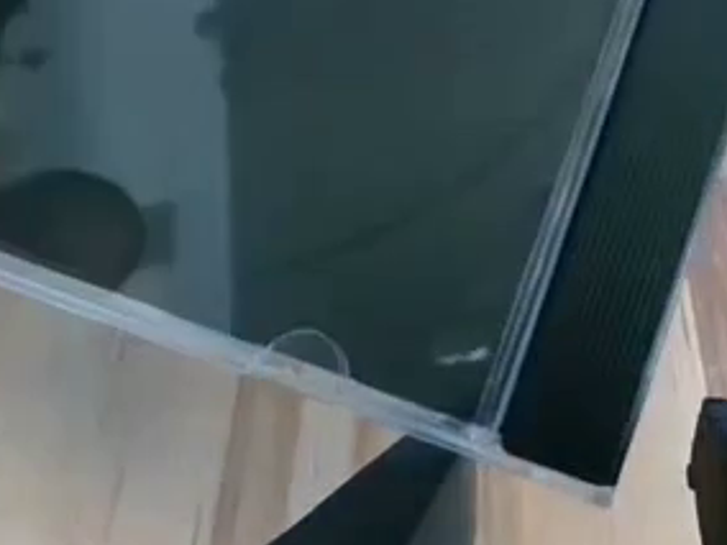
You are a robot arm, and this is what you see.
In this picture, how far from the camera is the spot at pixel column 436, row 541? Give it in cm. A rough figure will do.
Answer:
8 cm
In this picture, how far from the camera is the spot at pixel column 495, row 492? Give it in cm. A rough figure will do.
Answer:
14 cm
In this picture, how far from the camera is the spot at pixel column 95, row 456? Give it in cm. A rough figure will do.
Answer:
12 cm
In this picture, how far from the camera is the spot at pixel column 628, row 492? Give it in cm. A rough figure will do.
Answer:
15 cm
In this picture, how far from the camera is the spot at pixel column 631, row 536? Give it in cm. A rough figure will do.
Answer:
15 cm
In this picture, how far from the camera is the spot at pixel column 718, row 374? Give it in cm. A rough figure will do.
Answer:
18 cm
